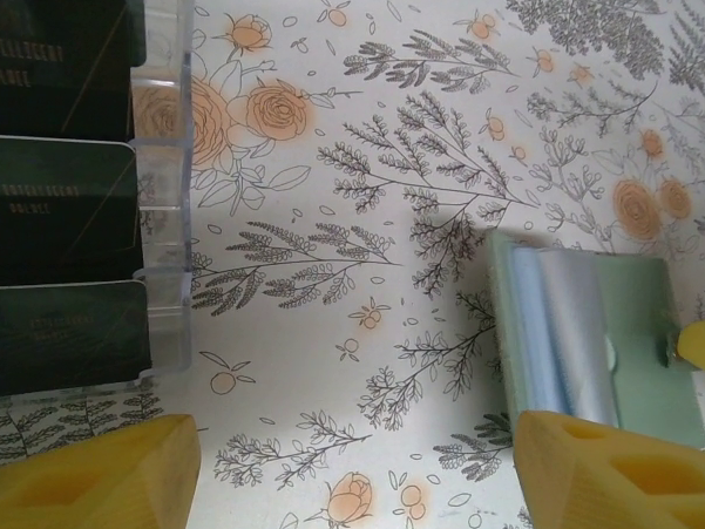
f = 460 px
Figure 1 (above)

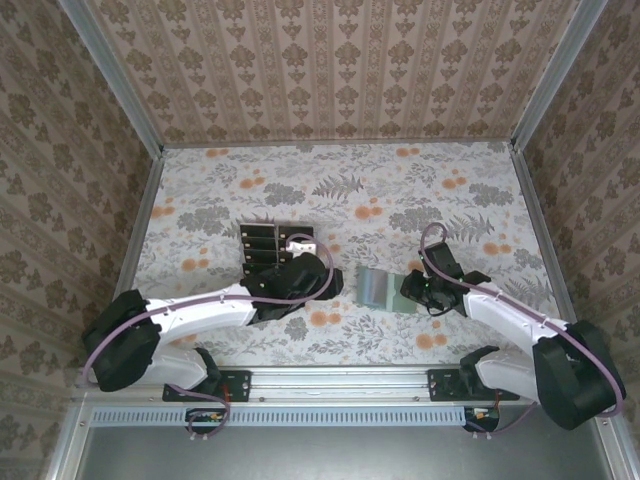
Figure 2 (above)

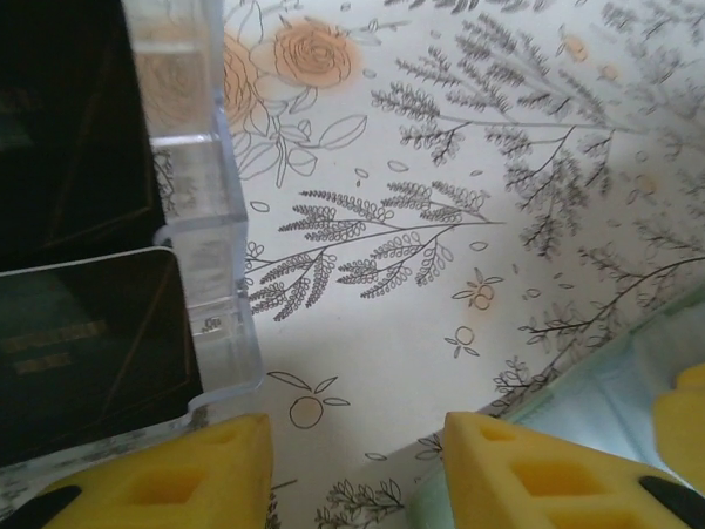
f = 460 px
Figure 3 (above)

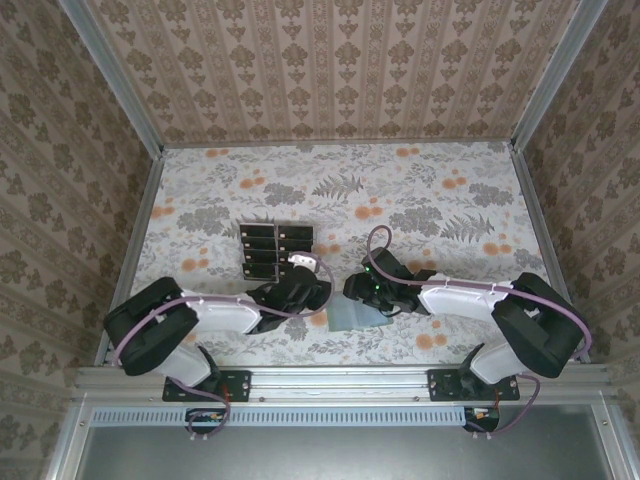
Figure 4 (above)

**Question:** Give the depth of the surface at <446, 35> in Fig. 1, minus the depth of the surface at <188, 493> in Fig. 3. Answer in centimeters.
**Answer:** 17.7 centimeters

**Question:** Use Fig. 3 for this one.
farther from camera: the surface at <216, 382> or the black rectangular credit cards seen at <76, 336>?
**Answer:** the surface at <216, 382>

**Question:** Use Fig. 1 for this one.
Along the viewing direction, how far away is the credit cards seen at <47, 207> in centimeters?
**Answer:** ~10.7 centimeters

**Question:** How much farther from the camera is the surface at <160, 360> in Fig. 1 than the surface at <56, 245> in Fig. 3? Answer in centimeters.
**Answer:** 8.3 centimeters

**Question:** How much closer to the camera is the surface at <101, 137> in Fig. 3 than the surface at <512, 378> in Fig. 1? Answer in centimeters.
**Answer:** 11.7 centimeters

